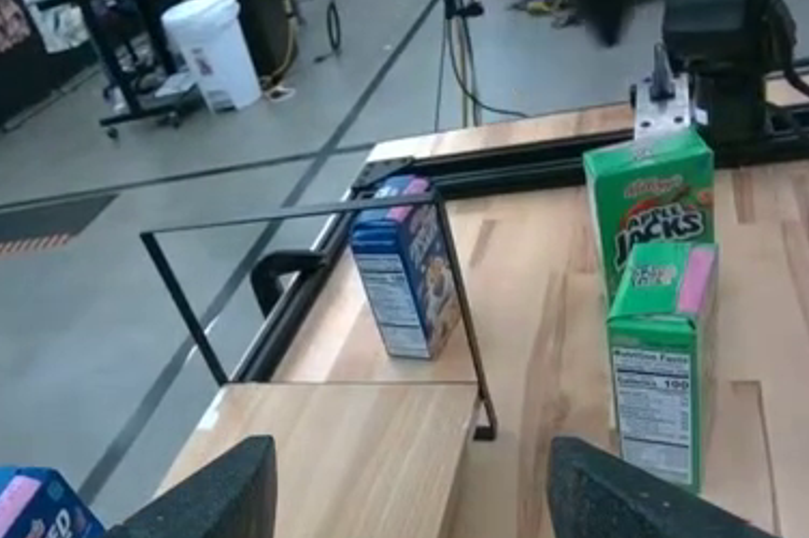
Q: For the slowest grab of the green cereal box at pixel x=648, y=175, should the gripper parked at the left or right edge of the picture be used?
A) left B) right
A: A
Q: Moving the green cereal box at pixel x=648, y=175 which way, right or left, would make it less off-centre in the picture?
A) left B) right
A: A
